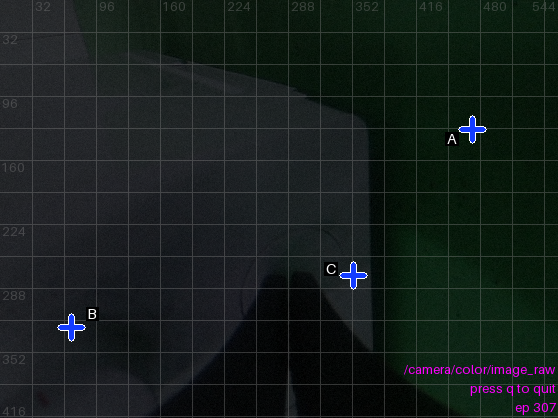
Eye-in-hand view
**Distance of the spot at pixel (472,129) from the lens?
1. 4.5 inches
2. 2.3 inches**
1. 4.5 inches

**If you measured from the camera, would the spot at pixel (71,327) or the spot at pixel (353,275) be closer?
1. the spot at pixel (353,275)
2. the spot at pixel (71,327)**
2. the spot at pixel (71,327)

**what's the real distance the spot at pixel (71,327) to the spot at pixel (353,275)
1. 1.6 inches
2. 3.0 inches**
2. 3.0 inches

